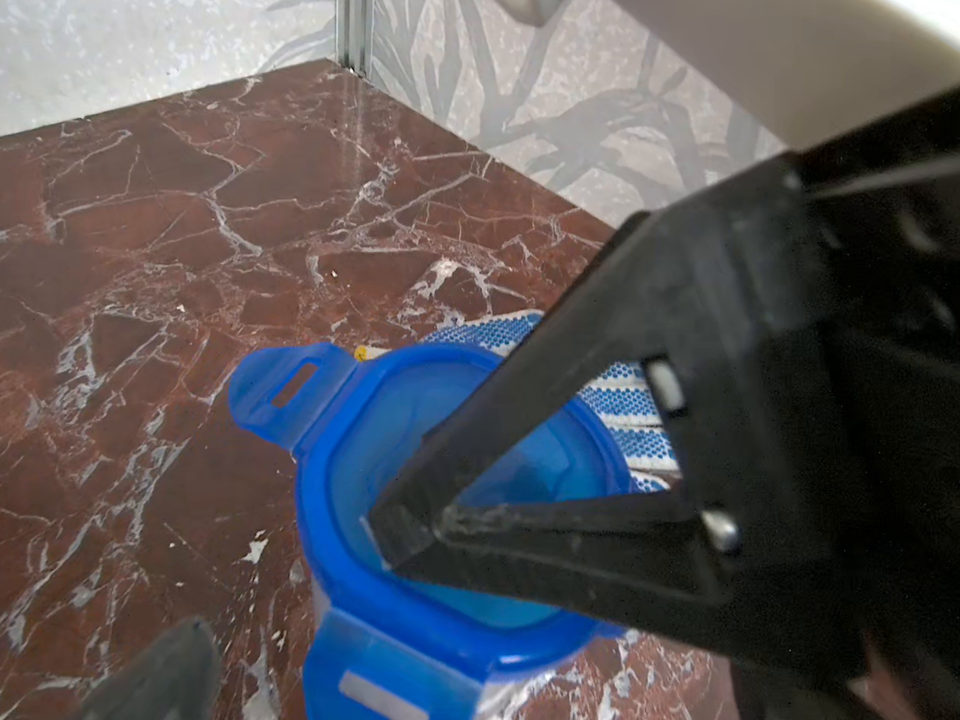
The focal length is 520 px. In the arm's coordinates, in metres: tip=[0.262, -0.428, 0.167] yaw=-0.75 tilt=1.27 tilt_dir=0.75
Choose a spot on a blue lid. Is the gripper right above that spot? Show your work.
Blue lid: at (409, 647)
Spot straight below the gripper: (461, 658)
Gap right in the picture ≈ -0.010 m
Gap up in the picture ≈ 0.003 m
Picture right, in the arm's axes = (cos(yaw), sin(yaw)) = (cos(-0.75), sin(-0.75)) = (0.732, -0.682)
Picture up, in the arm's axes = (-sin(yaw), cos(yaw)) = (0.682, 0.732)
Move = gap right × picture right + gap up × picture up = -0.010 × (0.732, -0.682) + 0.003 × (0.682, 0.732) = (-0.005, 0.009) m
Goal = tip + move = (0.262, -0.428) + (-0.005, 0.009) = (0.257, -0.419) m
Length of the move = √((-0.005)² + 0.009²) = 0.010 m
Lined up (within 0.02 m)? 0.010 < 0.02, so yes
